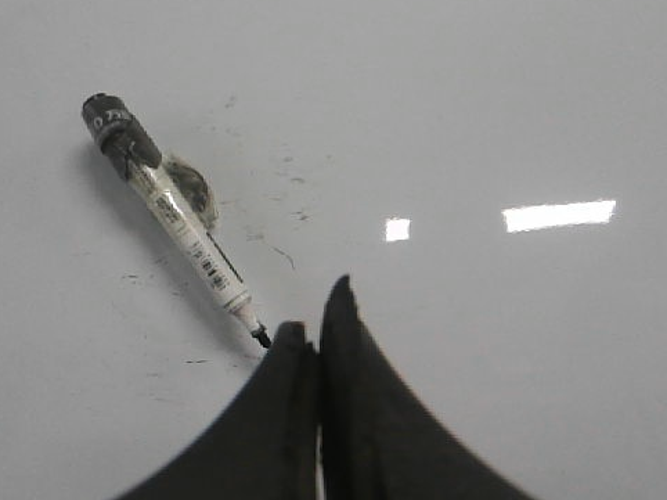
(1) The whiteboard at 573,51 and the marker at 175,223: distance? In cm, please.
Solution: 20.8cm.
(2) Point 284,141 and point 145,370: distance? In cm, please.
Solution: 12.7cm.
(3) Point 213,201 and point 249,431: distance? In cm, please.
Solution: 24.7cm.
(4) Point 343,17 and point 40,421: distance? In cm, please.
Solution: 24.1cm.
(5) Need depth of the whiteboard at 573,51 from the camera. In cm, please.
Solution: 33.0cm.
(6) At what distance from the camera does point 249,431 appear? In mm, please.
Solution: 85mm.
